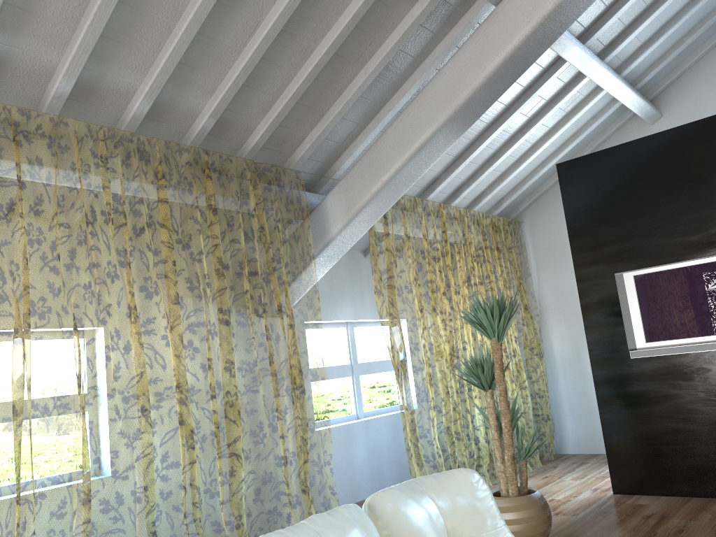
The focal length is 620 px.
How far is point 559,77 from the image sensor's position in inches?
204

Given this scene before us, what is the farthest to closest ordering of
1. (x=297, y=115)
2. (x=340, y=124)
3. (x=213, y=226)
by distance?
(x=213, y=226) → (x=340, y=124) → (x=297, y=115)

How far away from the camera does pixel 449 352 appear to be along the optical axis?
53.6ft

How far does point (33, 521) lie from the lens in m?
4.97

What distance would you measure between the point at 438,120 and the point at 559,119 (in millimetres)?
2348

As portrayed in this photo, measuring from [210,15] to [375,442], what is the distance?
13.2 ft

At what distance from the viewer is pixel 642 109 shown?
5.79 meters

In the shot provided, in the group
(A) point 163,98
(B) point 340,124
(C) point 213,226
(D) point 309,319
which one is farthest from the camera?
(C) point 213,226

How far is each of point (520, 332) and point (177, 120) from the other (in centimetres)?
1104

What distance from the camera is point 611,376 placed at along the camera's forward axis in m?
4.71

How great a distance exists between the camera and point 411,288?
37.4ft

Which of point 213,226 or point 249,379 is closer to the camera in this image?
point 249,379

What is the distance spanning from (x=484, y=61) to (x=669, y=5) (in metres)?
2.39

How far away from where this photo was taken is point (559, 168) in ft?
16.6

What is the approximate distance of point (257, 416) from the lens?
8.82 m

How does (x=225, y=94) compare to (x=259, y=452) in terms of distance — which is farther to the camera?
(x=259, y=452)

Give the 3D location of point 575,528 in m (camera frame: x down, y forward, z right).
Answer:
(1.65, 3.93, 1.38)

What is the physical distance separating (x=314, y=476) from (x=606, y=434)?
17.8ft

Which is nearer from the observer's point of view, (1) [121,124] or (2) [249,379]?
(1) [121,124]

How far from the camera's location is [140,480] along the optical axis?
761cm

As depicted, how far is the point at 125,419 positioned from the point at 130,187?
313cm

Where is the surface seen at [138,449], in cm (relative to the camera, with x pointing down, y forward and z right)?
(226, 774, -274)

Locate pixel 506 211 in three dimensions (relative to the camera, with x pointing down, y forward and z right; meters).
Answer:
(-0.64, 6.97, 1.67)
